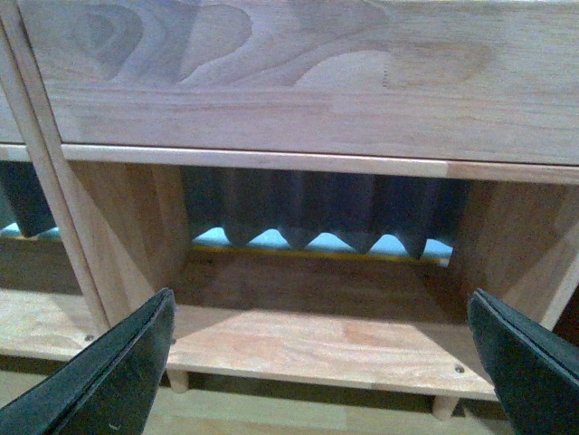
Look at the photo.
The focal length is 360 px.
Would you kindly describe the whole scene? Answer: The photo looks into an empty compartment of a pale wooden unit, with a wide grained board across the top and upright panels at the sides. Behind the opening is a dark surface with a zigzag lower edge and patches of bright blue showing beneath it. Two dark, ridged gripper fingers reach in from the lower corners.
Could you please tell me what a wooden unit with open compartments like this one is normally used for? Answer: It is normally used for storing or displaying things.
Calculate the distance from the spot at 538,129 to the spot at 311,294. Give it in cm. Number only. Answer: 49.4
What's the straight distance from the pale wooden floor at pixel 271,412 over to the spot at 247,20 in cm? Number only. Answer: 60.9
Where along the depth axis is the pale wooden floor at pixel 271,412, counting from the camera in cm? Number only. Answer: 63.5
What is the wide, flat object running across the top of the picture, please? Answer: It is a wide horizontal board with a visible wood grain.
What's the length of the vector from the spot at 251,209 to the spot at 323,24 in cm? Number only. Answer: 53.1
